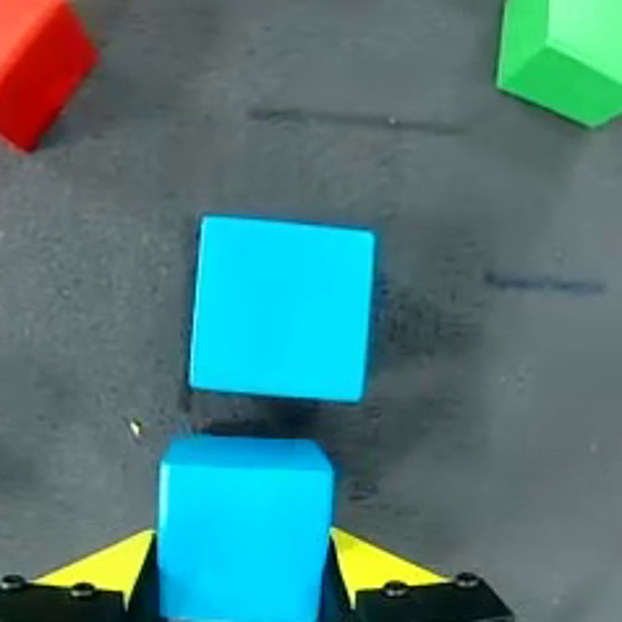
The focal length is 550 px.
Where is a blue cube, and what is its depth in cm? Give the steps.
Location: (241, 531)
Endpoints: (158, 530), (330, 530)
Size in pixels = 330 - 158 = 172 px
Physical size ≈ 2.9 cm
Depth = focal length · physical size / size in pixels = 550 · 2.9 / 172 = 9.3 cm
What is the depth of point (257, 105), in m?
0.120
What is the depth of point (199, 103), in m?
0.120
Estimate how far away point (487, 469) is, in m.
0.124
